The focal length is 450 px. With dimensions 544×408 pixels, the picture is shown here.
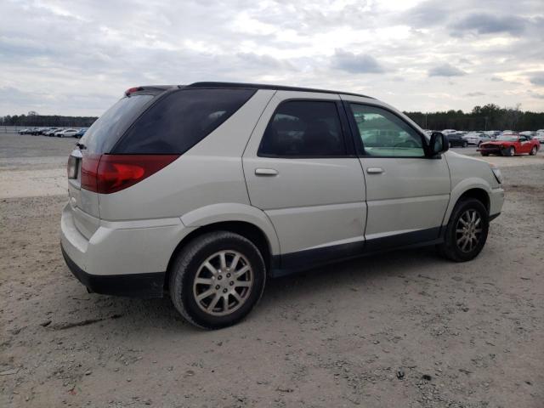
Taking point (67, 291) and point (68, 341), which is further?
point (67, 291)

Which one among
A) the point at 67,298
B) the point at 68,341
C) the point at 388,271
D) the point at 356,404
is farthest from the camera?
the point at 388,271

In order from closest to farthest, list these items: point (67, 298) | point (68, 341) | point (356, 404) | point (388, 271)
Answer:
point (356, 404)
point (68, 341)
point (67, 298)
point (388, 271)

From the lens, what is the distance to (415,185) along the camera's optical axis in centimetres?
438

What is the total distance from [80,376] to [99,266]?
69 cm

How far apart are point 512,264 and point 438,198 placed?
50.2 inches

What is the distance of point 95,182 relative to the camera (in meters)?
3.03

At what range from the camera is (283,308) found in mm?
3838

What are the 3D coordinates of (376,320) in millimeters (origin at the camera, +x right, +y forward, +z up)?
(827, 3564, -928)

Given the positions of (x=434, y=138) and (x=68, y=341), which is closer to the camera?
(x=68, y=341)

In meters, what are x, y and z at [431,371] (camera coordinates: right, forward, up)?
(1.01, 2.84, -1.06)

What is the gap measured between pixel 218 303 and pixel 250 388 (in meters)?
0.84

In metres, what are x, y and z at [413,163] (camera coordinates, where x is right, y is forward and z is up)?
(1.39, 4.39, 0.40)

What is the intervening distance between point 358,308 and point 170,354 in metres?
1.62

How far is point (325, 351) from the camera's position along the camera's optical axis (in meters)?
3.09

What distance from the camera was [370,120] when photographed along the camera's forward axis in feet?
13.9

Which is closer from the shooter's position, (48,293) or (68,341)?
(68,341)

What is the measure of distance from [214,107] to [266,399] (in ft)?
6.75

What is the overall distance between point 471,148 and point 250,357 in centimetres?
4255

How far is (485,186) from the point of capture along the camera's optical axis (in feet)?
16.5

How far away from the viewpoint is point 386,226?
423 cm

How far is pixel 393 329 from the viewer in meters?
3.41

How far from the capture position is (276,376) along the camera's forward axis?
280 cm
